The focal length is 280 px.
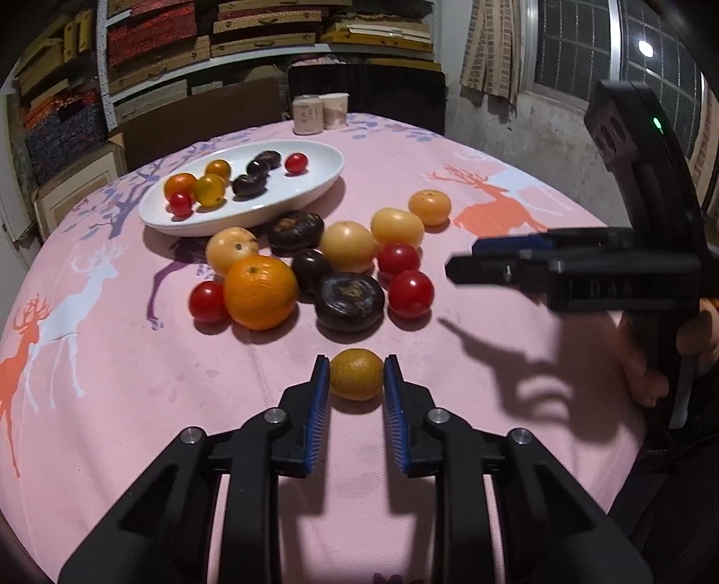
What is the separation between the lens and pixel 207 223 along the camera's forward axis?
199mm

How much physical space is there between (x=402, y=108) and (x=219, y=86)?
1.03m

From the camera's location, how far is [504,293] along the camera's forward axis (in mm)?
192

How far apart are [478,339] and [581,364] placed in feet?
0.28

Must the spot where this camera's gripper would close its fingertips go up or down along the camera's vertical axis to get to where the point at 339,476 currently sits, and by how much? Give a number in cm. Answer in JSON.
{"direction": "down", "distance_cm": 4.9}

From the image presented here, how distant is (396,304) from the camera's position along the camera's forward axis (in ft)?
0.54

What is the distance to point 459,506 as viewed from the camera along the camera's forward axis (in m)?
0.04

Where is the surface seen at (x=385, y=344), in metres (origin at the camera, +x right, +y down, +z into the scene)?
(0.018, 0.029, 0.163)

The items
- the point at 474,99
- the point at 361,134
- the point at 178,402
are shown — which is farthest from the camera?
the point at 474,99

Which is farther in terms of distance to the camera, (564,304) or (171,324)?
(171,324)

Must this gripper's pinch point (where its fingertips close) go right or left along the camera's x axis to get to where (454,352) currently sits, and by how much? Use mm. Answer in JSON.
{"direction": "right", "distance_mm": 61}

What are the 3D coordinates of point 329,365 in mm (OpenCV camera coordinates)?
(-11, 30, 117)

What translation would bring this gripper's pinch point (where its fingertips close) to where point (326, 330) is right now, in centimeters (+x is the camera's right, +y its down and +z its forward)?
(-1.7, -1.3, 3.9)

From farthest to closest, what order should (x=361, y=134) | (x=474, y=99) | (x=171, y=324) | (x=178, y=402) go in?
1. (x=474, y=99)
2. (x=361, y=134)
3. (x=171, y=324)
4. (x=178, y=402)

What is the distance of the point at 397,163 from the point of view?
0.38m

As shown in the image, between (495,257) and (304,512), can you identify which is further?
(495,257)

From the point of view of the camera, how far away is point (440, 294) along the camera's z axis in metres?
0.19

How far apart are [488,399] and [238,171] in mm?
409

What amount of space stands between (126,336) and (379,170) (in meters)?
0.35

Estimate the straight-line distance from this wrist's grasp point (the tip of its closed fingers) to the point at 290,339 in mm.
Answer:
53

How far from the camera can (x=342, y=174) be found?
34.9 centimetres

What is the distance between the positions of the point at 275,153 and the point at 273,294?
288 millimetres

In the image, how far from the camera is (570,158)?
3.113ft

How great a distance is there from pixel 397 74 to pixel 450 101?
1.573ft

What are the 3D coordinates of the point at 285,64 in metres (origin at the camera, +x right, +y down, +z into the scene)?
(-0.376, -1.257, 1.067)

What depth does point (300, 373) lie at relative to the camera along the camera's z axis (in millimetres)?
148
